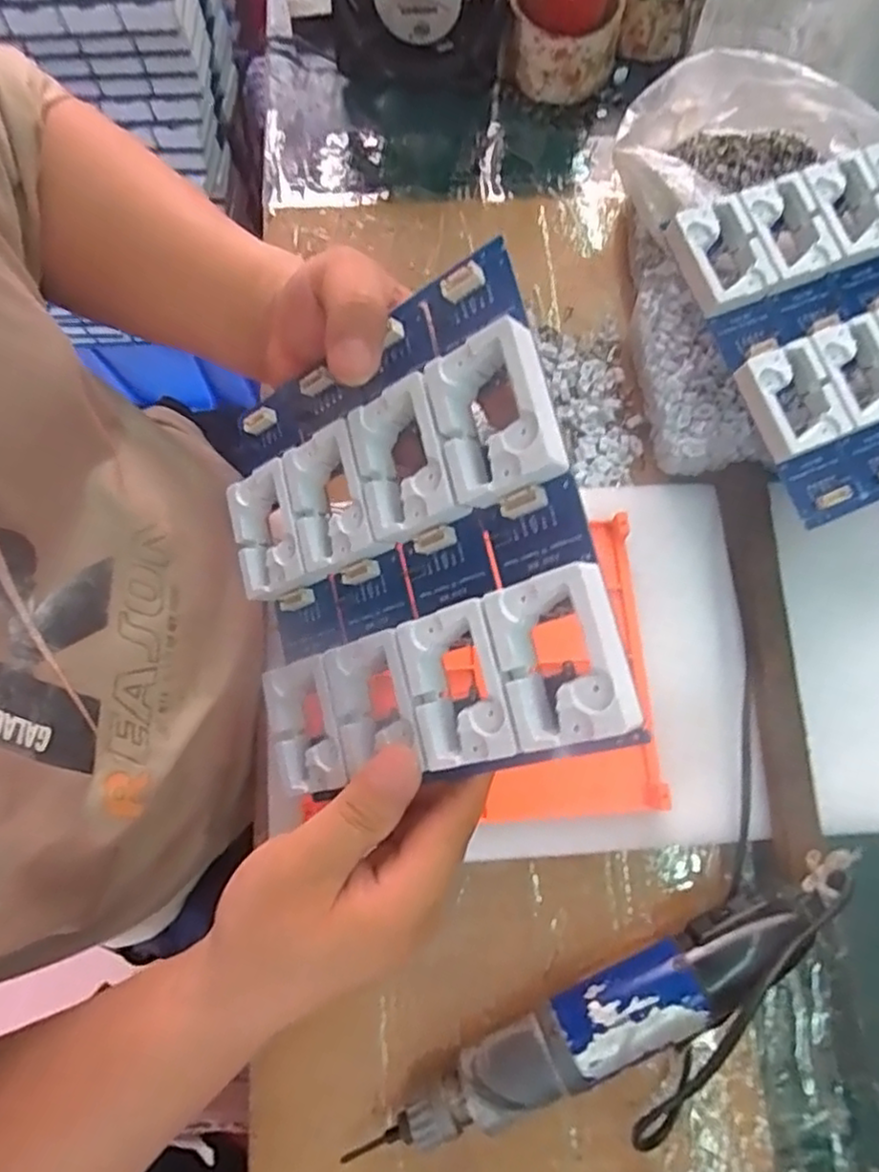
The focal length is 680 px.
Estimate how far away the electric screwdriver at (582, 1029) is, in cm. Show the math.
Opposite edges: (346, 1162), (826, 911)
True size across the line of sight: about 26.6 cm
Apparent size = sqrt((826 - 346)^2 + (1162 - 911)^2) = 542 px
Distance = focal length * true size / apparent size = 680 * 26.6 / 542 = 33.4 cm
